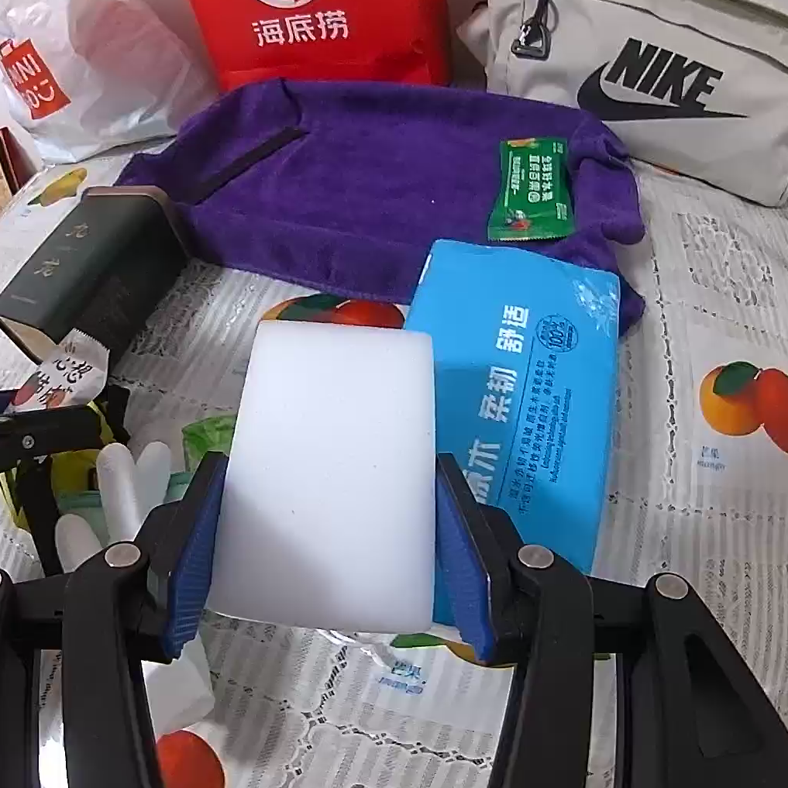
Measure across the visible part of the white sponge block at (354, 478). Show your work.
Physical span ≈ 4.9 cm
Edge pixels: (228, 468), (433, 485)
Span in the image = √((433 - 228)² + (485 - 468)²) = 206 px
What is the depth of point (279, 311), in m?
0.276
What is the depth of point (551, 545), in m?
0.119
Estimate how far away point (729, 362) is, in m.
0.193
